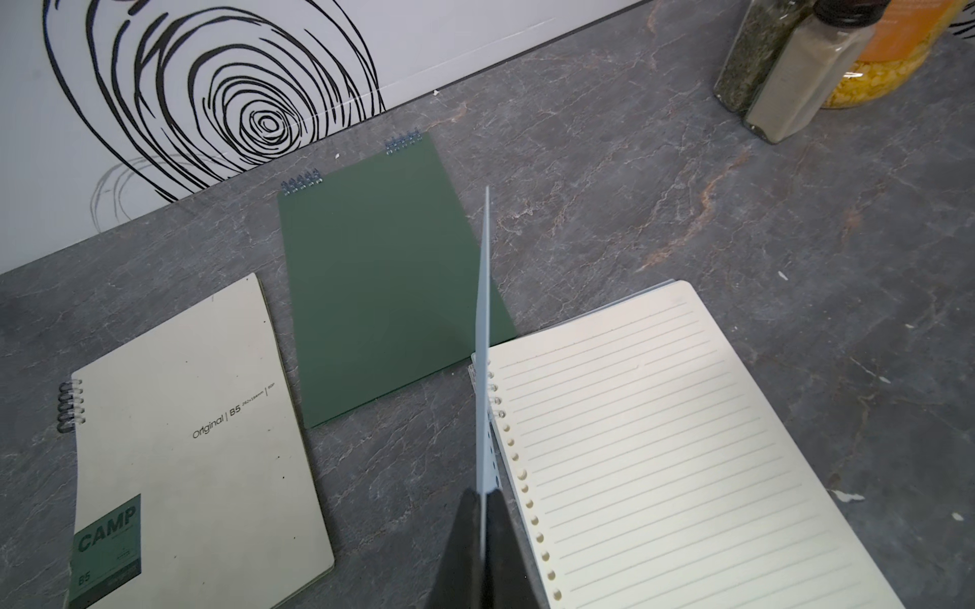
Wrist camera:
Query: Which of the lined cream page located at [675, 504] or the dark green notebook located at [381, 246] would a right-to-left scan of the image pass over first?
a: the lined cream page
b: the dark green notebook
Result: a: the lined cream page
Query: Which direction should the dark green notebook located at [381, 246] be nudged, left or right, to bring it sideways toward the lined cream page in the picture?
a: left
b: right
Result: b: right
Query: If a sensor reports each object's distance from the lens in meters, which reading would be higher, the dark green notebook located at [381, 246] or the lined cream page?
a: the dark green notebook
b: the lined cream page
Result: a: the dark green notebook
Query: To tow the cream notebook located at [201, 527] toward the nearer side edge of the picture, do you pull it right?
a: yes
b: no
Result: b: no
